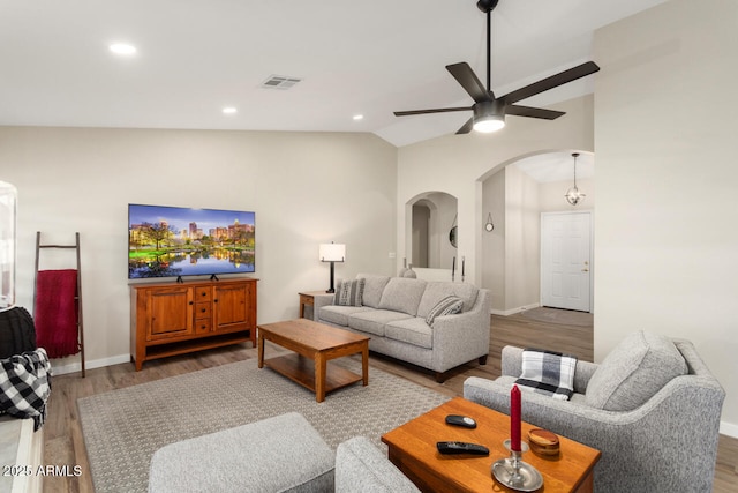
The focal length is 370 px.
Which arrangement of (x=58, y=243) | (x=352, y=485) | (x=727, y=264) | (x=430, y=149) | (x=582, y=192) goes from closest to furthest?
(x=352, y=485)
(x=727, y=264)
(x=58, y=243)
(x=430, y=149)
(x=582, y=192)

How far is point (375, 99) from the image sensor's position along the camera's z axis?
4289mm

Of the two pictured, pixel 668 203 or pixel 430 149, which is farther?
pixel 430 149

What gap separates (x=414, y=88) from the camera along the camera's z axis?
401 centimetres

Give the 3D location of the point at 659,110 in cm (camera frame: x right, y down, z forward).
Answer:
(229, -107, 293)

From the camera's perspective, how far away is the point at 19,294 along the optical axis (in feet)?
11.5

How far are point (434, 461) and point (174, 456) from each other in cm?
107

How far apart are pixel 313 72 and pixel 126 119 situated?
205 centimetres

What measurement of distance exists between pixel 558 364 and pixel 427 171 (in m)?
4.31

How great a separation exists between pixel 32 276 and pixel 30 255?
0.20 m

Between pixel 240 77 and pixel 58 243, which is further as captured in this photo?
pixel 58 243

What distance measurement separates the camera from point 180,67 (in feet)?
9.16

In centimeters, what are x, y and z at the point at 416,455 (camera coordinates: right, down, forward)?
(18, 80, 143)

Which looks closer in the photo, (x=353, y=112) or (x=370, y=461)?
(x=370, y=461)

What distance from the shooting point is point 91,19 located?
6.79 feet

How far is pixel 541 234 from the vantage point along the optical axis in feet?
26.8

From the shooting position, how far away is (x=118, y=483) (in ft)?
6.84

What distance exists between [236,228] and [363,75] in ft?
8.15

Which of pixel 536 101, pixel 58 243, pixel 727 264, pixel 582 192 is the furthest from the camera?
pixel 582 192

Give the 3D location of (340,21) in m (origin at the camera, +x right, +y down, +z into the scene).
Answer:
(-0.19, -1.55, 2.55)

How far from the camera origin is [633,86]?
3.06m

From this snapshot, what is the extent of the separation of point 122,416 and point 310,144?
4047 millimetres

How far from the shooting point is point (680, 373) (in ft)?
5.15
